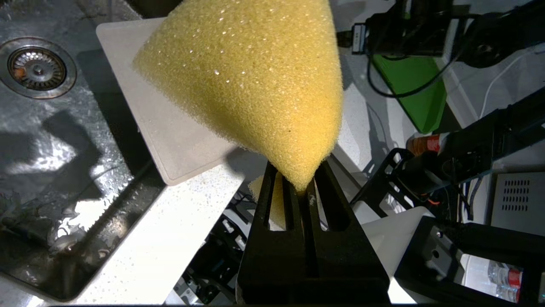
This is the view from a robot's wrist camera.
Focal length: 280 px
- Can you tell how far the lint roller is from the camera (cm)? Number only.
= no lint roller in view
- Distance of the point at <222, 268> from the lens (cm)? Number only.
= 109.4
